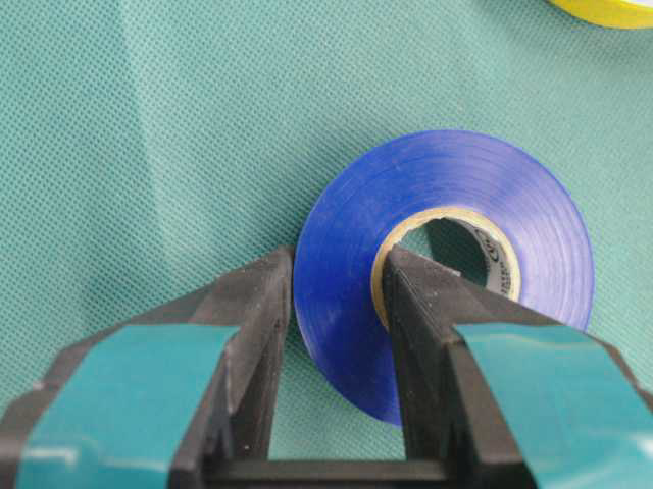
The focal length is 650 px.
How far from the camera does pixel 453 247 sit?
0.18 m

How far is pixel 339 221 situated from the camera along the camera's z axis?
0.16 metres

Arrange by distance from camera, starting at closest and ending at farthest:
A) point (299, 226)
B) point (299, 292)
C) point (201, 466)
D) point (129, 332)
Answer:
point (201, 466) < point (129, 332) < point (299, 292) < point (299, 226)

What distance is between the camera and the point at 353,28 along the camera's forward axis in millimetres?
177

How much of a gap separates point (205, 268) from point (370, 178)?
0.171 feet

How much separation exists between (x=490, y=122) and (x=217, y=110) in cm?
7.5

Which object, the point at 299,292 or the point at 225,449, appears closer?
the point at 225,449

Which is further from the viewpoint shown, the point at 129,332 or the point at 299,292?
the point at 299,292

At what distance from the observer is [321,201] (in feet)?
0.51

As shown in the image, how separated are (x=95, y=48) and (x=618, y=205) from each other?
15.1 centimetres

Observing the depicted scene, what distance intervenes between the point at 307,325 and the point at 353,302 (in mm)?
12

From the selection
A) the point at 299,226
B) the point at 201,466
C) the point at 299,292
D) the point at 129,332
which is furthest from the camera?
the point at 299,226

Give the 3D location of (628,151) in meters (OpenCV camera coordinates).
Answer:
(0.089, -0.025, 0.184)

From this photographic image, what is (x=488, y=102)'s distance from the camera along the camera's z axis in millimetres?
181

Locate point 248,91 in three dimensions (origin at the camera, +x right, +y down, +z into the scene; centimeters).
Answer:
(-1.8, -4.0, 17.5)

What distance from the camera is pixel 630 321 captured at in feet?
0.61

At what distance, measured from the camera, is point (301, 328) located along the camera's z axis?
0.515 ft

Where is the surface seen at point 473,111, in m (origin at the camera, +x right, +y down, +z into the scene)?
(0.044, -0.036, 0.181)

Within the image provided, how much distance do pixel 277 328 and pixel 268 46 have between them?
0.08 meters

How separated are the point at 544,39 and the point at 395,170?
0.07 meters

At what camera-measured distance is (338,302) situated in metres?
0.16

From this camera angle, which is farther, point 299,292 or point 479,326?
point 299,292

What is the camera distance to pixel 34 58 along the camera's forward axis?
171 mm
